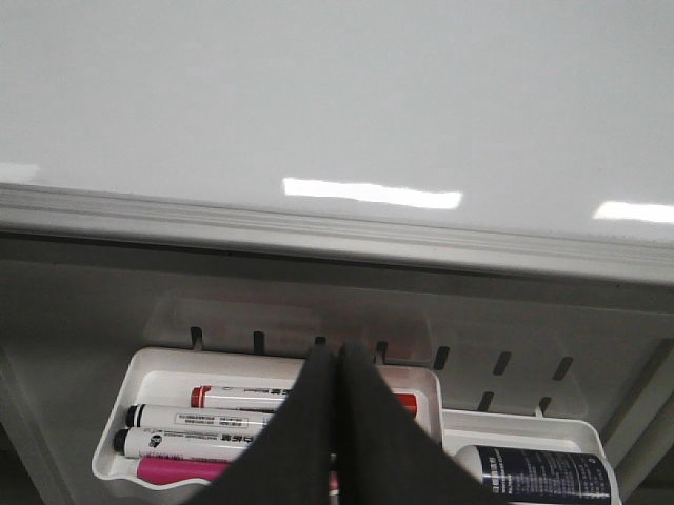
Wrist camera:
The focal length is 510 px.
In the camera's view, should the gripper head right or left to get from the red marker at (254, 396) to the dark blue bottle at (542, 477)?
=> right
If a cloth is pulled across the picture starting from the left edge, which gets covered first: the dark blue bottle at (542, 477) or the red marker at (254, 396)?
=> the red marker
